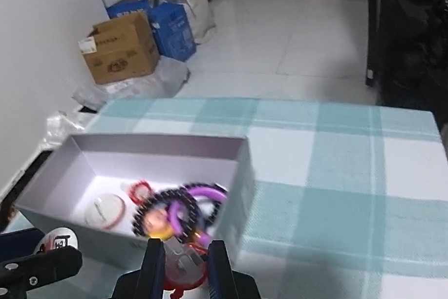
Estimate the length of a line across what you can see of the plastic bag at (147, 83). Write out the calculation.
True size ≈ 45.5 cm
Edge pixels: (86, 106), (187, 68)
Size in pixels = sqrt((187 - 86)^2 + (106 - 68)^2) = 108 px
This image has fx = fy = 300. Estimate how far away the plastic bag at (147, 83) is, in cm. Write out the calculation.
Depth = focal length * true size / size in pixels = 300 * 45.5 / 108 = 126.4 cm
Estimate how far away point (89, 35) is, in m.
1.119
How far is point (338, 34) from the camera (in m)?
1.299
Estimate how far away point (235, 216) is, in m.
0.199
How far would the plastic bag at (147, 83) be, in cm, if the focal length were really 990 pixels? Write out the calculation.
Depth = focal length * true size / size in pixels = 990 * 45.5 / 108 = 417.1 cm
